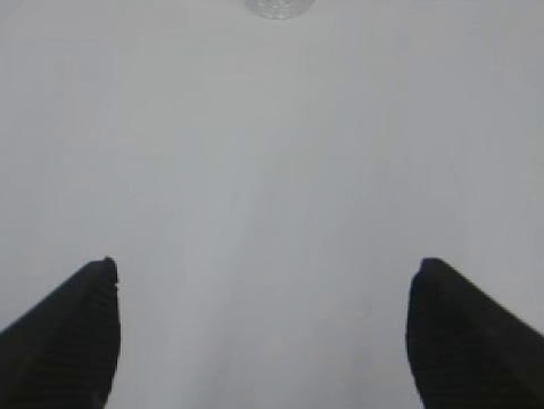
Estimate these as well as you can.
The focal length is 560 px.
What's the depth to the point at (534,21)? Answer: 44.9cm
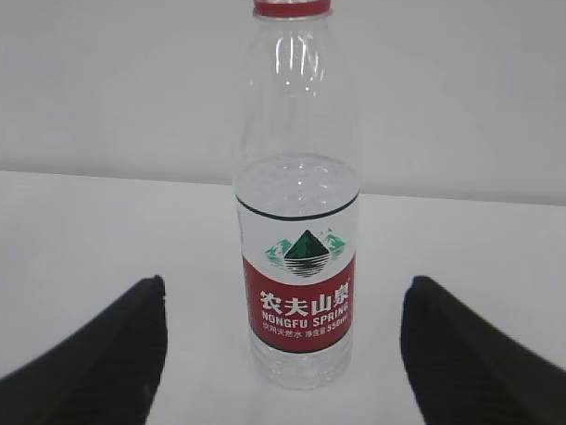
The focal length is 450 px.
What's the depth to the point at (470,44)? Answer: 37.6cm
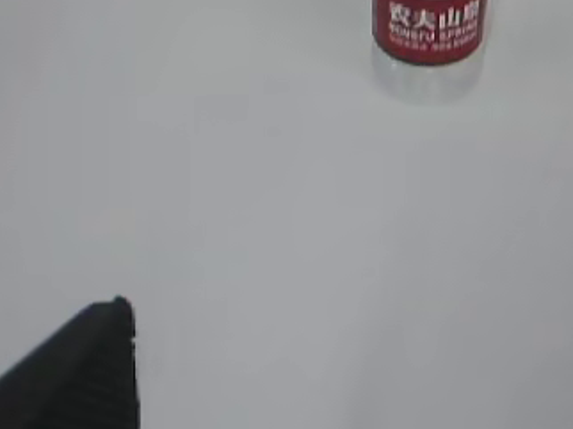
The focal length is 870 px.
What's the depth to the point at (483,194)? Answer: 45.1cm
